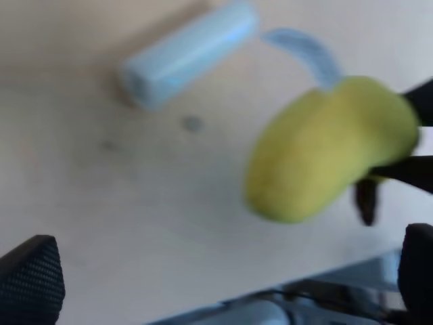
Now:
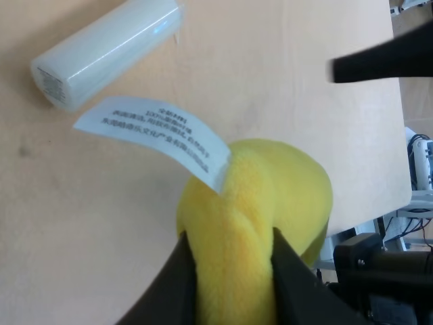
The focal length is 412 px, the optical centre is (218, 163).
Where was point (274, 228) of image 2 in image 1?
moved
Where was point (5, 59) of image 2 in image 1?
[97, 62]
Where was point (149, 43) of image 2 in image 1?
[223, 48]
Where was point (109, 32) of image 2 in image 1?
[189, 37]
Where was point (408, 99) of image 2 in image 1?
out of view
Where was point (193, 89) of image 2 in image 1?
[263, 93]
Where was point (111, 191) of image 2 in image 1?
[184, 185]
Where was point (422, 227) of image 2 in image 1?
out of view
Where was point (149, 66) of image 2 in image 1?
[222, 70]
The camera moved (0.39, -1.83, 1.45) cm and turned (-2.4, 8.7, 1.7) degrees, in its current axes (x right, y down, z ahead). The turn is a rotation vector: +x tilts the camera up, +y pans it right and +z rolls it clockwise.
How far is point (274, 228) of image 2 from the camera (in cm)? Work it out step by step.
In image 1: it moved, so can't triangulate
Estimated depth ≈ 11.3 cm
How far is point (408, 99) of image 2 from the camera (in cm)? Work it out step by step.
In image 1: out of view, so can't triangulate
Estimated depth ≈ 199.5 cm
